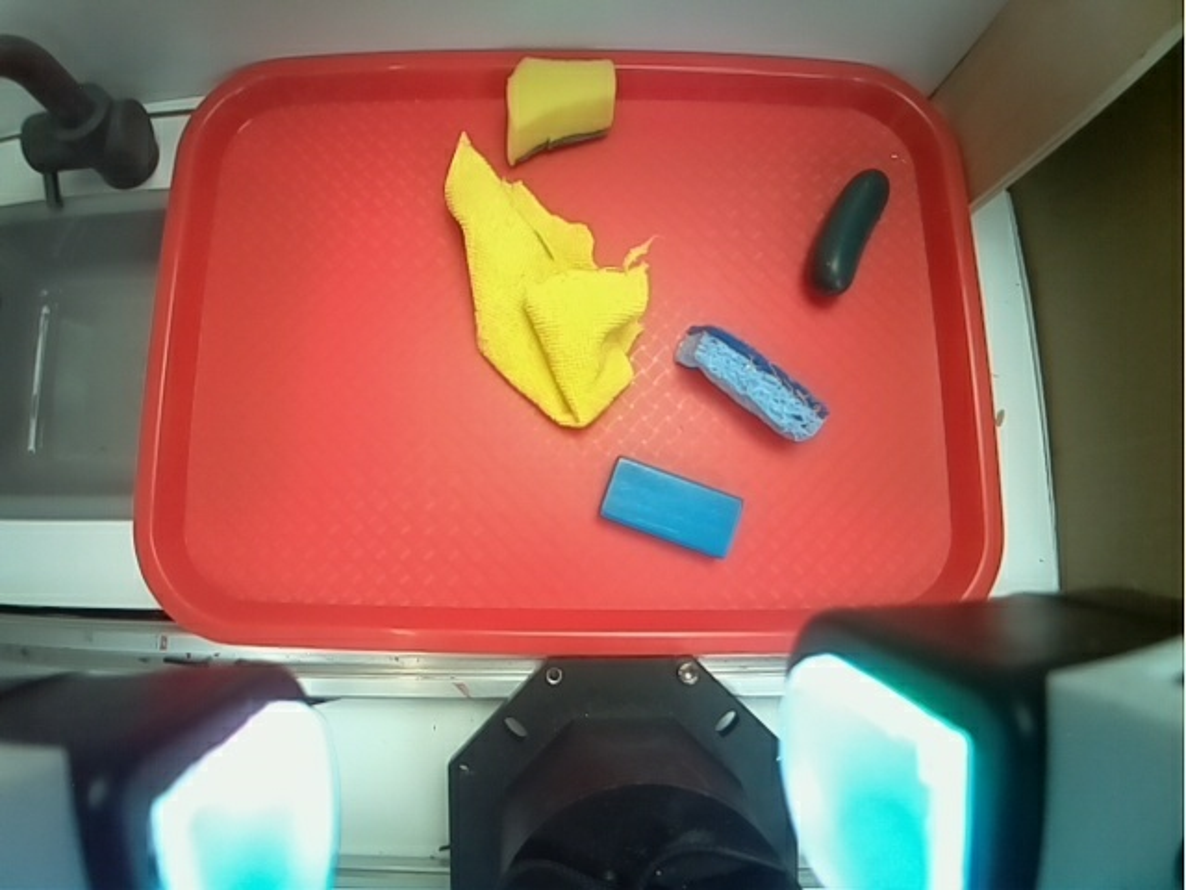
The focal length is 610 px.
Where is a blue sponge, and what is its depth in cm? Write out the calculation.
Pixel: (751, 384)
Opposite edges: (687, 335), (818, 429)
Size in pixels = sqrt((818 - 687)^2 + (429 - 335)^2) = 161 px
True size ≈ 7.3 cm
Depth = focal length * true size / size in pixels = 610 * 7.3 / 161 = 27.7 cm
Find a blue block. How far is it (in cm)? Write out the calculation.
Pixel: (668, 507)
Opposite edges: (608, 485), (734, 530)
Size in pixels = sqrt((734 - 608)^2 + (530 - 485)^2) = 134 px
True size ≈ 6.0 cm
Depth = focal length * true size / size in pixels = 610 * 6.0 / 134 = 27.3 cm
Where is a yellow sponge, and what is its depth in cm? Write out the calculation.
Pixel: (560, 104)
Opposite edges: (506, 112), (614, 112)
Size in pixels = 614 - 506 = 108 px
True size ≈ 5.4 cm
Depth = focal length * true size / size in pixels = 610 * 5.4 / 108 = 30.5 cm
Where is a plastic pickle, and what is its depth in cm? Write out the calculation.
Pixel: (847, 230)
Opposite edges: (823, 220), (868, 241)
Size in pixels = sqrt((868 - 823)^2 + (241 - 220)^2) = 50 px
True size ≈ 2.5 cm
Depth = focal length * true size / size in pixels = 610 * 2.5 / 50 = 30.5 cm
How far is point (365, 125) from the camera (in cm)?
30.7
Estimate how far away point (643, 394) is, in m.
0.293
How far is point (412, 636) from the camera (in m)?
0.264
